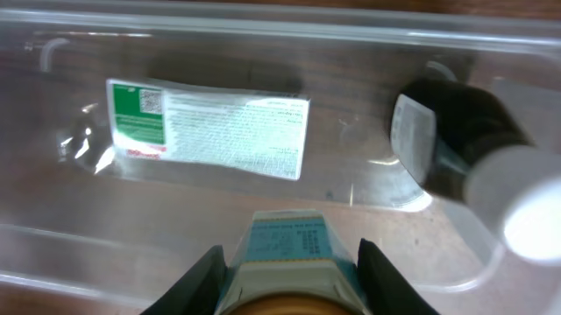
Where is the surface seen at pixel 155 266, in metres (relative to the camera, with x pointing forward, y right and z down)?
(0.274, -0.118, 0.107)

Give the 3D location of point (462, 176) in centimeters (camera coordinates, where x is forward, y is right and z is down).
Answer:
(9.9, 6.4, 0.7)

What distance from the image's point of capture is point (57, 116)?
22.3 cm

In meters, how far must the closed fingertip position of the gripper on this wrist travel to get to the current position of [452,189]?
0.070

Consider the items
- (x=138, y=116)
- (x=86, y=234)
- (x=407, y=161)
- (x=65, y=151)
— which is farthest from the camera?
(x=86, y=234)

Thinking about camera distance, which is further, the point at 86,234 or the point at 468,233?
the point at 86,234

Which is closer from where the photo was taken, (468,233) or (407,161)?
(407,161)

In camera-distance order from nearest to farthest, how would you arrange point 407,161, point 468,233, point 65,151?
point 407,161, point 468,233, point 65,151

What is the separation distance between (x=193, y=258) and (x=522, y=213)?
9.78 inches

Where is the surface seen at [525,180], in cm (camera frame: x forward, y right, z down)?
(7.6, 6.7, 0.7)

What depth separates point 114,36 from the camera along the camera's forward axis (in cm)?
19.1

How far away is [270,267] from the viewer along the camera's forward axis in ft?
0.226

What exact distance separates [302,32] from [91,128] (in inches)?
6.98

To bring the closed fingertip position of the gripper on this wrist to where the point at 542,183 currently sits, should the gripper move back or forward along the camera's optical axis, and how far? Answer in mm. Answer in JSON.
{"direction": "back", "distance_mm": 21}

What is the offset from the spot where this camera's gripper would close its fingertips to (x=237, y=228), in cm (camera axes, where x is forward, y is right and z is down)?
(14.7, -3.4, 2.7)

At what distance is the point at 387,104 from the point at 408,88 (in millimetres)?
16

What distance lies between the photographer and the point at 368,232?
0.224m

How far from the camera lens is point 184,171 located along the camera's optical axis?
0.742 ft

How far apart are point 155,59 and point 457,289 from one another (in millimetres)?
295

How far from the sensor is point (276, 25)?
6.89 inches

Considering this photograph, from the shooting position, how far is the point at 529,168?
78 mm

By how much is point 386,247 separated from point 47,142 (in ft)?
0.953

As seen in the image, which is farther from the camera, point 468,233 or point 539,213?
point 468,233

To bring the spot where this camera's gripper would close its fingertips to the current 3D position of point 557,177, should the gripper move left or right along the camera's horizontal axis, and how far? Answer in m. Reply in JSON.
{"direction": "right", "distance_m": 0.072}

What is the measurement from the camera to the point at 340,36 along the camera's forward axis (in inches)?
6.79

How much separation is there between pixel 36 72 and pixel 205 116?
14.9 centimetres

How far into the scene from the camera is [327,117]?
0.634 ft
